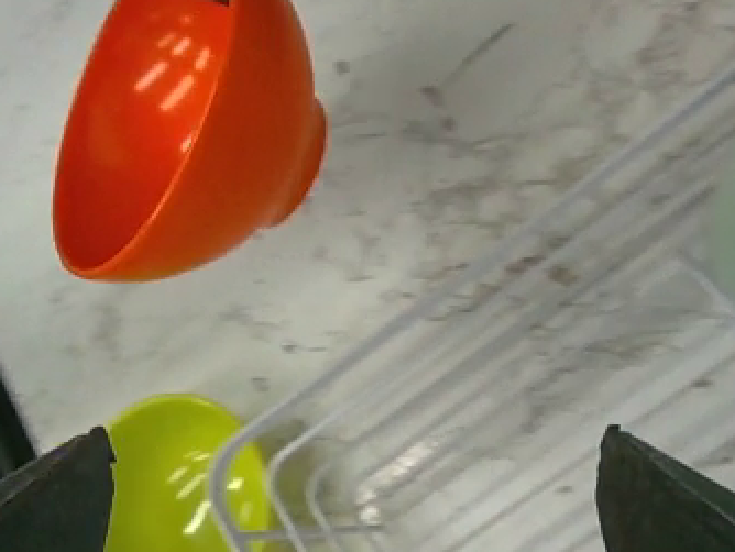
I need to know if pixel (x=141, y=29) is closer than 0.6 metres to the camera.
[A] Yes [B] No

A

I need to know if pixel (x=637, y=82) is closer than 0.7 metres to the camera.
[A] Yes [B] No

A

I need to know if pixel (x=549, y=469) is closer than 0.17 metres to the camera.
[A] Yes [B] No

B

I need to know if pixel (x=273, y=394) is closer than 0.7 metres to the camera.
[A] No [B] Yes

B

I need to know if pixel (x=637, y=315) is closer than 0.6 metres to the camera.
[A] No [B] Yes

B

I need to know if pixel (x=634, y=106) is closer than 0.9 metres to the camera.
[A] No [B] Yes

B

